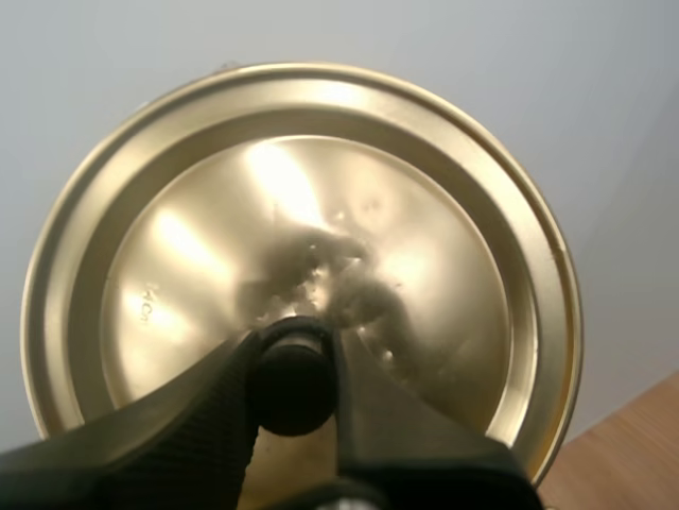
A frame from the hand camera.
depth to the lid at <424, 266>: 0.13 m
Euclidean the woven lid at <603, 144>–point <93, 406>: no woven lid visible
